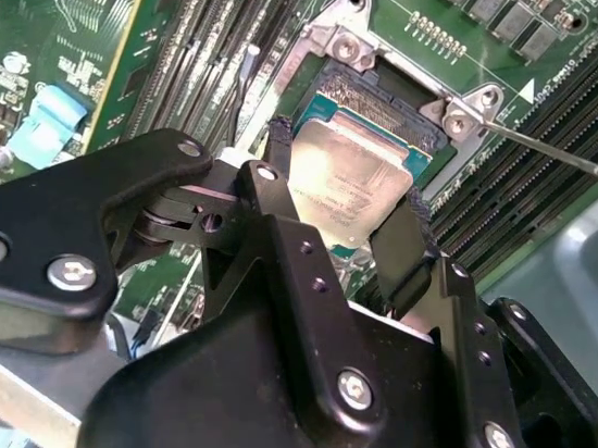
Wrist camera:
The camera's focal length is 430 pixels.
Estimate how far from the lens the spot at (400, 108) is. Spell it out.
Fifteen centimetres.
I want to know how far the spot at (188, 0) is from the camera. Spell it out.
Fourteen centimetres.
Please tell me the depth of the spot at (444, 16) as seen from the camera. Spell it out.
Thirteen centimetres.
